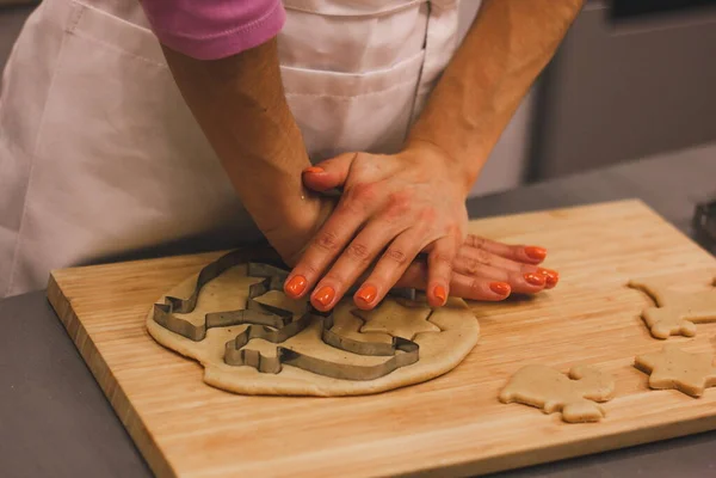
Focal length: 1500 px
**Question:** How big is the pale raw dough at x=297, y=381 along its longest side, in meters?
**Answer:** 0.195 m

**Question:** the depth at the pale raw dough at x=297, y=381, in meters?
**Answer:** 0.857 m

